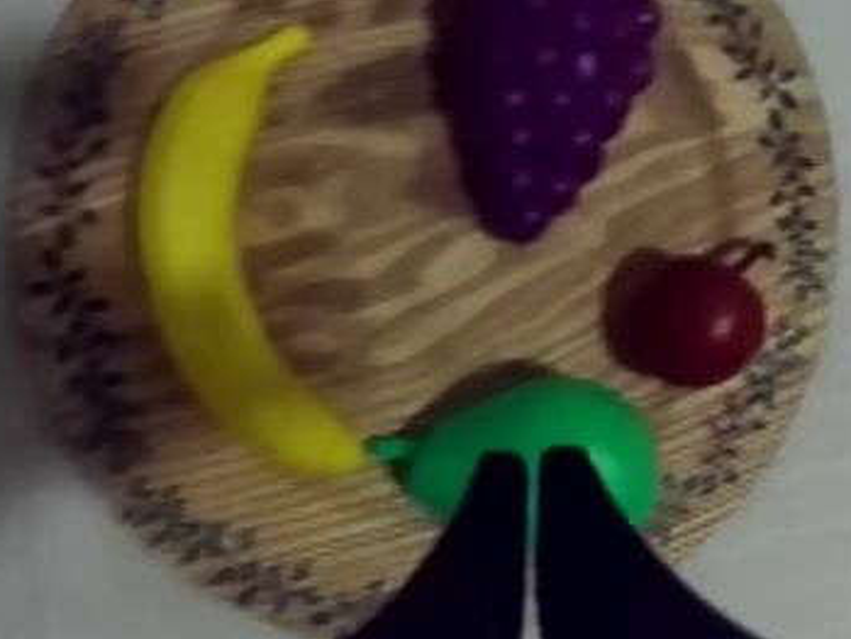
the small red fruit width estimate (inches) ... 2
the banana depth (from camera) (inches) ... 12
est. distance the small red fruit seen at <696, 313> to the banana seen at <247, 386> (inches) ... 6
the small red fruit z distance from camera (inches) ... 14
